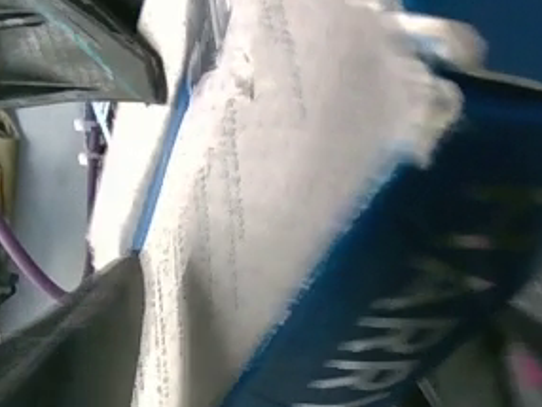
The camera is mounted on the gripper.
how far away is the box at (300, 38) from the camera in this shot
0.098 meters
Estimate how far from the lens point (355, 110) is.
0.083 meters
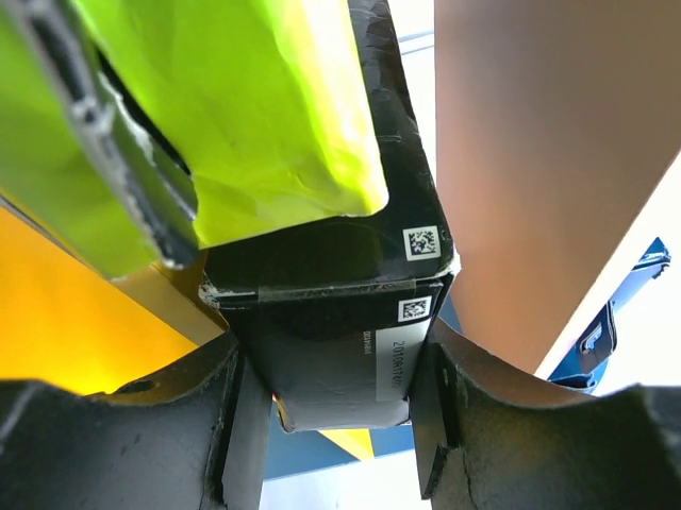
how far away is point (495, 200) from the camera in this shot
0.233 meters
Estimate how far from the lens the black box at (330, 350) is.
0.099 meters
